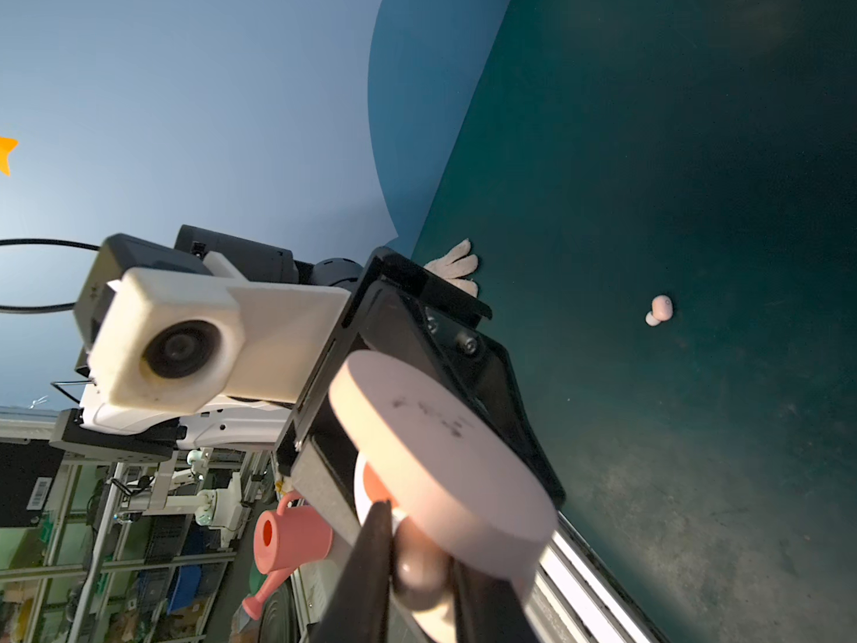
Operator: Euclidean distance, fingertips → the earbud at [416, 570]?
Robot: I'd put it at 1.9cm.
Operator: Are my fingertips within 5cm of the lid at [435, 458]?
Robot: Yes
